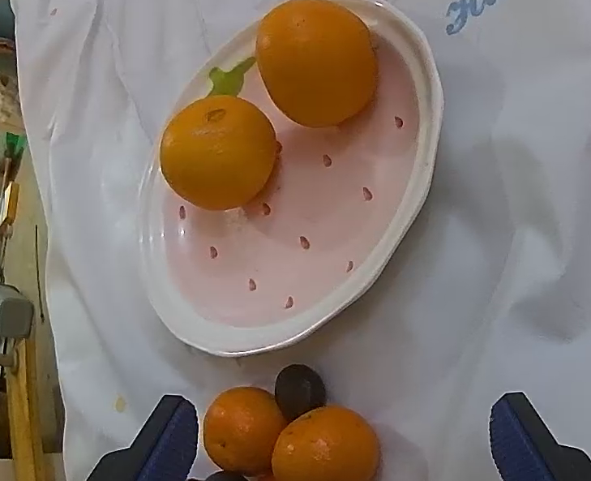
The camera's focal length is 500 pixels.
which of the spot at pixel (x=119, y=190) and the spot at pixel (x=151, y=298) does the camera see from farther away Answer: spot at pixel (x=119, y=190)
Less than 30 cm from the camera: is that where the spot at pixel (x=99, y=106) is? Yes or no? Answer: no
How far off is the spot at pixel (x=17, y=223) from whoever took this picture in cm? Just the number. Answer: 213.6
How much deeper does the spot at pixel (x=47, y=62) sit in the image than the spot at pixel (x=502, y=276) in cm? Just the number. Answer: 29.9
How far is the spot at pixel (x=494, y=80) from where the picture was taken in cm? Just the number. Answer: 18.7
need distance the spot at pixel (x=151, y=298) to the spot at pixel (x=47, y=62)
[cm] Just the number. Answer: 35.2
